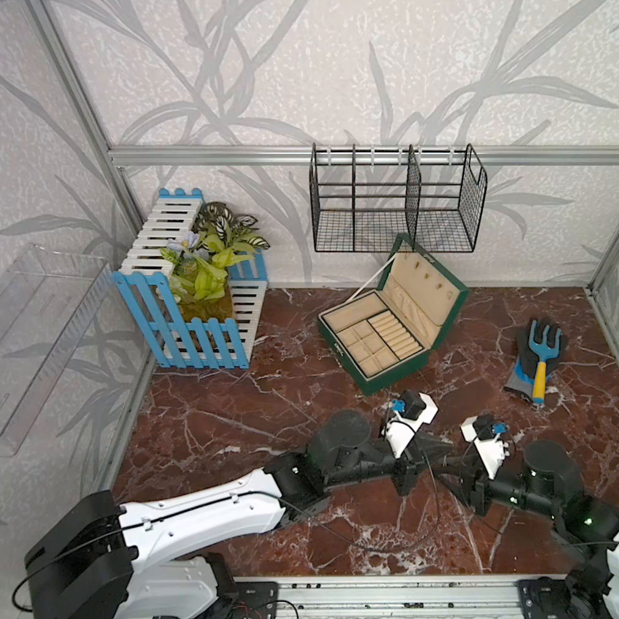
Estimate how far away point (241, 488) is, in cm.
53.6
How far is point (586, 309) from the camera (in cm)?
118.8
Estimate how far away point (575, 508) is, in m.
0.64
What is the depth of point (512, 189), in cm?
106.0
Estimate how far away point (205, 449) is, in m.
0.94
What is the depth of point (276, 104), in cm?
90.4
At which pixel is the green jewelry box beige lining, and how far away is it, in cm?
(379, 336), 105.2 cm
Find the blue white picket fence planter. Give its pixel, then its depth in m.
(144, 280), 0.864 m
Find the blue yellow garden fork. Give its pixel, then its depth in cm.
(544, 350), 107.4 cm
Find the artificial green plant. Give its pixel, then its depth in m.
(199, 261), 0.899 m
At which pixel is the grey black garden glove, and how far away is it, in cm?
(520, 384), 103.0 cm
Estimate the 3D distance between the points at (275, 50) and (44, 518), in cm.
94.4
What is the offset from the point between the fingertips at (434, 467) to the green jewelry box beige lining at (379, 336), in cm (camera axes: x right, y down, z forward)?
-8.4, -21.7, 28.3
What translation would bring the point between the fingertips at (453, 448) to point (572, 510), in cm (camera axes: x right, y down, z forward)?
15.8, 7.3, -5.2
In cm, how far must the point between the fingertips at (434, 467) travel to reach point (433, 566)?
18.5
